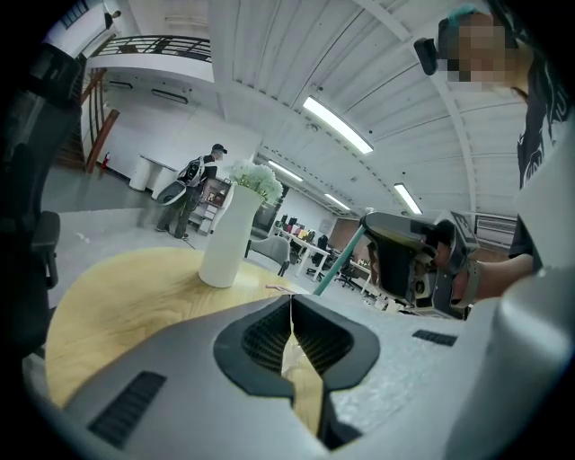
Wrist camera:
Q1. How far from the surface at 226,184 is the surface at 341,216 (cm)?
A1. 422.2 cm.

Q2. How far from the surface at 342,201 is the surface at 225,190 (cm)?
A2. 403.2 cm.

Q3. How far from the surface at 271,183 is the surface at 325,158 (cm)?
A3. 354.2 cm.

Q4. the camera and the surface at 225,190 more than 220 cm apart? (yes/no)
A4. Yes.

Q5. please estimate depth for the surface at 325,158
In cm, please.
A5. 322.8 cm.

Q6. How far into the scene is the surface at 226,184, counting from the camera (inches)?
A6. 119.3 in.

